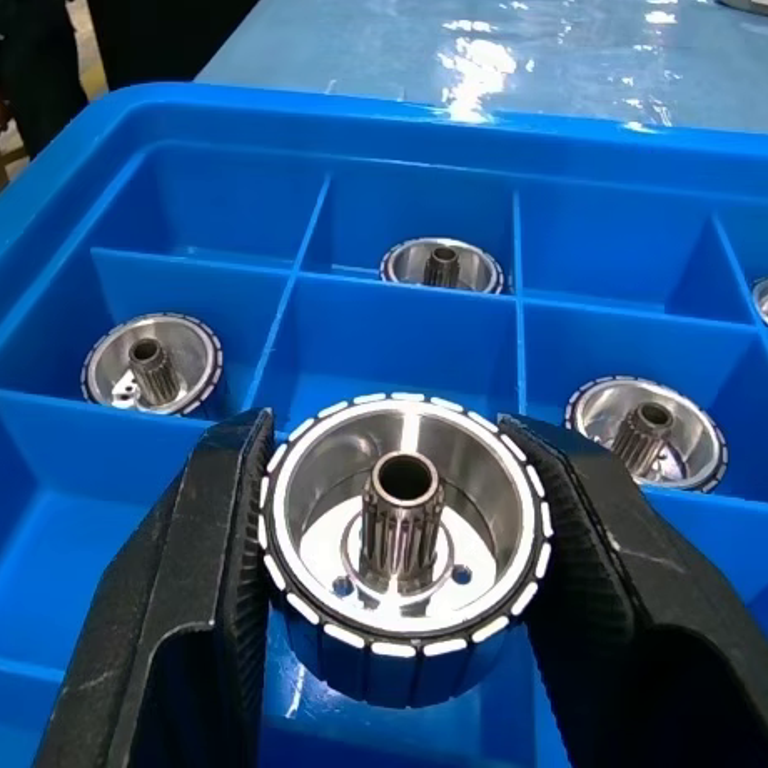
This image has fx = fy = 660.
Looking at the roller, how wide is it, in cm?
3.3 centimeters

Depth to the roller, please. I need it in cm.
7.5 centimeters

